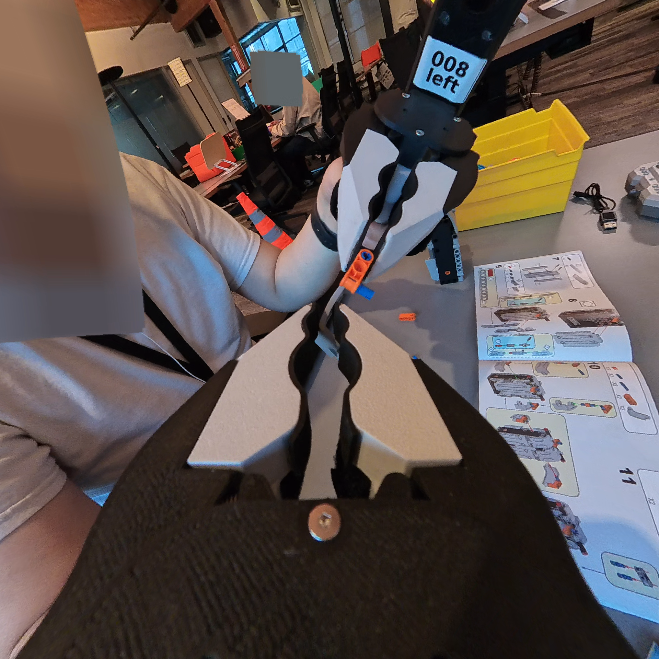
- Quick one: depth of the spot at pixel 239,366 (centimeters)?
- 9.2 centimeters
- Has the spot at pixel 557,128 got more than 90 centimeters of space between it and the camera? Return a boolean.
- false
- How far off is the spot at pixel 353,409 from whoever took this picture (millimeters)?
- 77 millimeters
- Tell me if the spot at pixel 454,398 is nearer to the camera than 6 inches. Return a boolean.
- true
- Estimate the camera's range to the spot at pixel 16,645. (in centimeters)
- 19.6 centimeters
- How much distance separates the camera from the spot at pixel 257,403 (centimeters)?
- 7.9 centimeters
